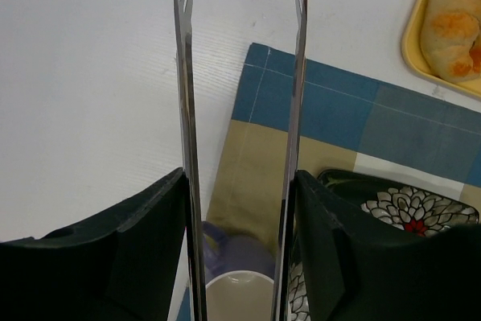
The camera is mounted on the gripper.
If I nudge the gripper to the left, will it move toward the bread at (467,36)? Answer yes or no.
=> no
Moving the bread horizontally to reach the purple mug: right or left?
=> left
Considering only the image's vertical axis, to reach the bread, which way does the purple mug need to move?
=> up
